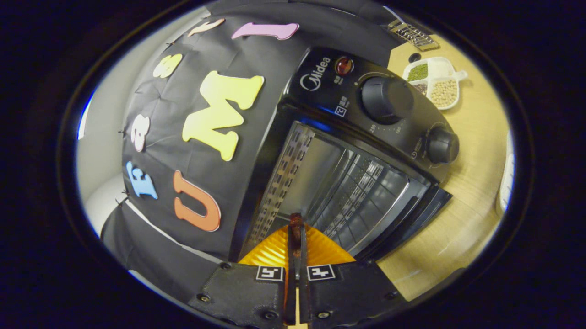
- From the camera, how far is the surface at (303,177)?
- 323 mm
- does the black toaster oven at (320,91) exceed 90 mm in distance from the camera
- nope
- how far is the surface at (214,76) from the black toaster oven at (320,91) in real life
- 600 mm
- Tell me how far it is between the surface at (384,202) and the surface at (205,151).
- 558 mm
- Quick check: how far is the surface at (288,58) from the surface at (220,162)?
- 493 mm
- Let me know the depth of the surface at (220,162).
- 475 mm
